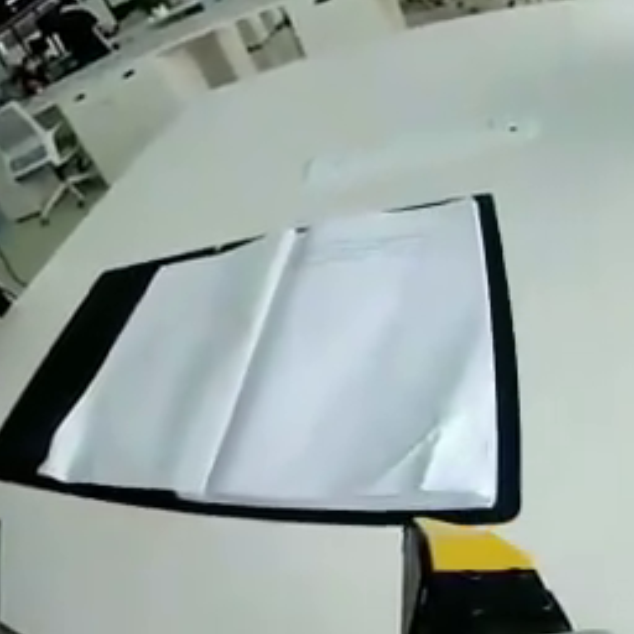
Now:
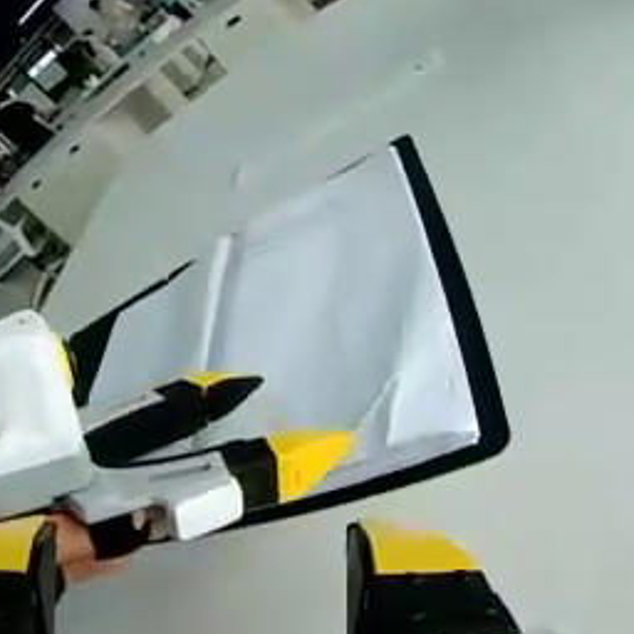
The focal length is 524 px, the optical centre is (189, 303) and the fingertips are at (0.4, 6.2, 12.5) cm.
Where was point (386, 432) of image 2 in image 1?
[422, 476]
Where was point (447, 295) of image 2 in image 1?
[495, 363]
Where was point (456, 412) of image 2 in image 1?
[483, 475]
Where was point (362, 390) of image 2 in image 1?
[405, 427]
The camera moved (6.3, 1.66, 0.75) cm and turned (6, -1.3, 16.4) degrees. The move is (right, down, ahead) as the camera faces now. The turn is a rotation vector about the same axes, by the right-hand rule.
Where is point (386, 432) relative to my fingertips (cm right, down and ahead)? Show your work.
In image 1: (422, 476)
Lens distortion: too large to triangulate
Depth ≈ 24.4 cm
Right of the camera ≈ 9.8 cm
Down from the camera ≈ 6.5 cm
From the fingertips = (right, down, depth) - fingertips = (9.8, 6.5, 24.4) - (0.4, 6.2, 12.5) = (9.4, 0.3, 11.9) cm
Between the fingers? no
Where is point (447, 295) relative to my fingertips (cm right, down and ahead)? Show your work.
In image 1: (495, 363)
Lens distortion: too large to triangulate
Depth ≈ 28.2 cm
Right of the camera ≈ 15.1 cm
Down from the camera ≈ -0.4 cm
From the fingertips = (right, down, depth) - fingertips = (15.1, -0.4, 28.2) - (0.4, 6.2, 12.5) = (14.7, -6.6, 15.7) cm
Between the fingers? no
